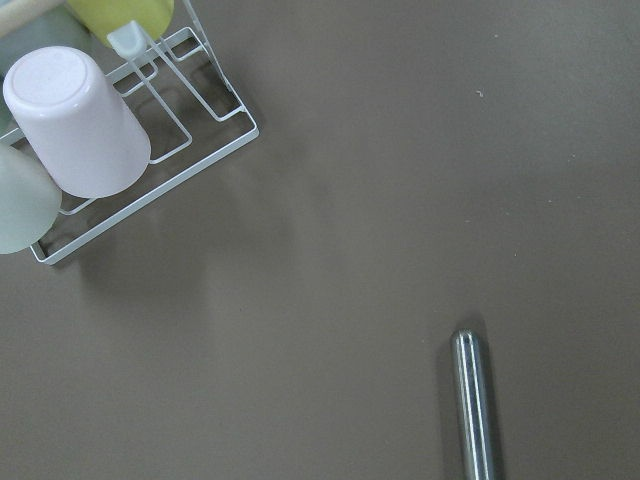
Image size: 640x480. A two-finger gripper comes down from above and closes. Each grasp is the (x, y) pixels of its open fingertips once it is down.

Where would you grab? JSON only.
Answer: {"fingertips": [[149, 182], [168, 203]]}

